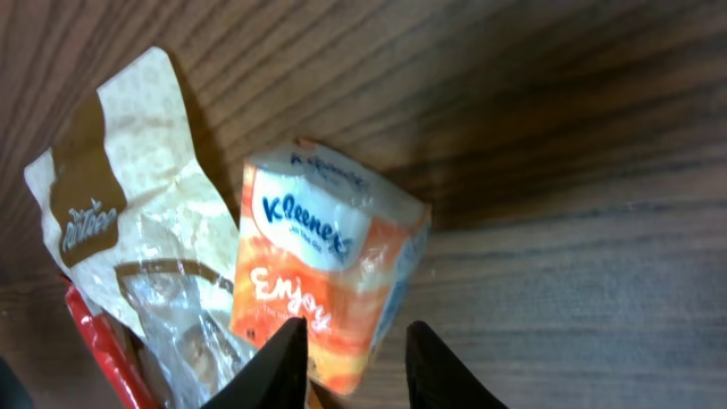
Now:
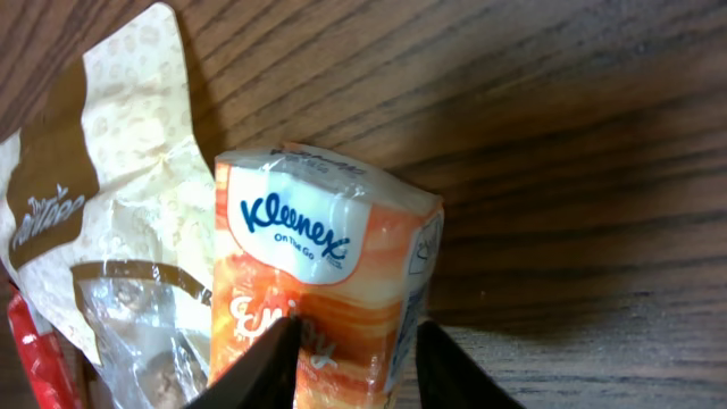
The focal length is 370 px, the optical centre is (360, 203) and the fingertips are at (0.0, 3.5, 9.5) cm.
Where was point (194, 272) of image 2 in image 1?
[211, 263]
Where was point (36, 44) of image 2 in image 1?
[55, 77]
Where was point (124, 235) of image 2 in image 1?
[152, 241]
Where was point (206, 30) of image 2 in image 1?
[196, 69]
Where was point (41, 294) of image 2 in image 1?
[91, 286]
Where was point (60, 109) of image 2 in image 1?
[85, 136]
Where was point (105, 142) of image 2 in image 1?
[126, 166]
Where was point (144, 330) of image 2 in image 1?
[177, 310]
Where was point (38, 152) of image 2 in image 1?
[71, 172]
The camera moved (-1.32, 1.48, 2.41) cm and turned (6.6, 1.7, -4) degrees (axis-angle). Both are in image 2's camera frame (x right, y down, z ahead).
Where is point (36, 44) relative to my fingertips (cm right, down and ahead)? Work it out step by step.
Same point in image 1: (55, 77)
Lens distortion: small
Corrected for the turn = (55, 77) rotated by (-6.6, -1.7, 4) degrees = (55, 100)
Disparity in y = 100 - 44 = 56 px
Pixels from centre = 100 - 203 = -103 px
Depth = (focal length * move down - pixels from centre * move ahead) / disparity = (370 * 1.48 - (-103) * 2.41) / 56 = (547.6 - (-248.23)) / 56 = 795.83 / 56 = 14.2 cm
Right of the camera ≈ -12.6 cm
Down from the camera ≈ -6.2 cm
Offset = (right, down, depth) - fingertips = (-12.6, -6.2, 14.2) - (0.0, 3.5, 9.5) = (-12.6, -9.7, 4.7) cm
Between the fingers? no
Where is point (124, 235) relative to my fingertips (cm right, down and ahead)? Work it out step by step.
Same point in image 1: (152, 241)
Lens distortion: small
Corrected for the turn = (152, 241) rotated by (-6.6, -1.7, 4) degrees = (130, 270)
Disparity in y = 270 - 235 = 35 px
Pixels from centre = 270 - 203 = 67 px
Depth = (focal length * move down - pixels from centre * move ahead) / disparity = (370 * 1.48 - 67 * 2.41) / 35 = (547.6 - 161.47) / 35 = 386.13 / 35 = 11.0 cm
Right of the camera = (x - centre x) * depth / focal length = (124 - 360) * 11.0 / 370 = -7.0 cm
Down from the camera = (y - centre y) * depth / focal length = (235 - 203) * 11.0 / 370 = 1.0 cm
Offset = (right, down, depth) - fingertips = (-7.0, 1.0, 11.0) - (0.0, 3.5, 9.5) = (-7.0, -2.5, 1.5) cm
Between the fingers? no
